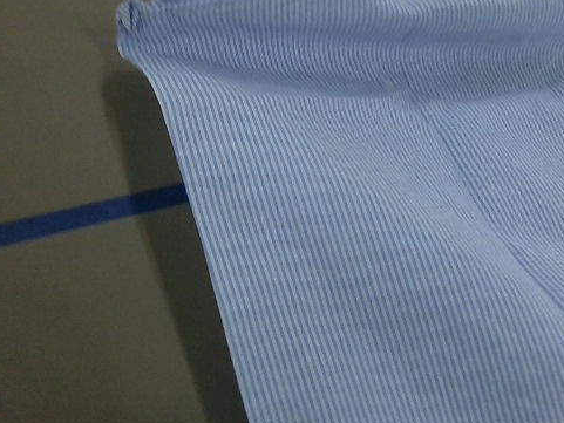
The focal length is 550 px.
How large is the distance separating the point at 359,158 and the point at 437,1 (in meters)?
0.090

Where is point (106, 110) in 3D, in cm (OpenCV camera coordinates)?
(-7.5, -4.3, 23.5)

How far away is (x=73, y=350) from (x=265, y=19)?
0.154m

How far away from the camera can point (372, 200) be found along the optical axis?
0.211 metres

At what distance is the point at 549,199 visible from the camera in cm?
24.3

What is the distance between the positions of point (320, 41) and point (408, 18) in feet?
0.139

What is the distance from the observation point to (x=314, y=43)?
0.799 ft

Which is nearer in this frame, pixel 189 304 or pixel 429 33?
pixel 189 304

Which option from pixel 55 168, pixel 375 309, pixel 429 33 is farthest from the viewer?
pixel 429 33

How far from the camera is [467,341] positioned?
195mm

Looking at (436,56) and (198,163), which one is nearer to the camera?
(198,163)

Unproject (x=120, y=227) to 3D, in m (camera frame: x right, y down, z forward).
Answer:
(-0.063, 0.006, 0.217)

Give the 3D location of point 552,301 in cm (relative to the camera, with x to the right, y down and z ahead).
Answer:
(10.6, 3.5, 20.9)

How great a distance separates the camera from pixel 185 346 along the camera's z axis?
0.205 metres

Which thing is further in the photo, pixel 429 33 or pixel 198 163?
pixel 429 33

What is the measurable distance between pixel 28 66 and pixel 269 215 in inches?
4.92

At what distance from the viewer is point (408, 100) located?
0.257 metres

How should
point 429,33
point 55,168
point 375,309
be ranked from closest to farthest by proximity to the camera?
point 375,309, point 55,168, point 429,33

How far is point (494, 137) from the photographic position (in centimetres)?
25.6

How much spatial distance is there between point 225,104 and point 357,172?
0.061 metres

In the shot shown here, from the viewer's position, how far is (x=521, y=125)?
0.863 feet

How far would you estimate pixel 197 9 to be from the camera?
230mm

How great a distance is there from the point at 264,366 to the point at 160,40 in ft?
0.462
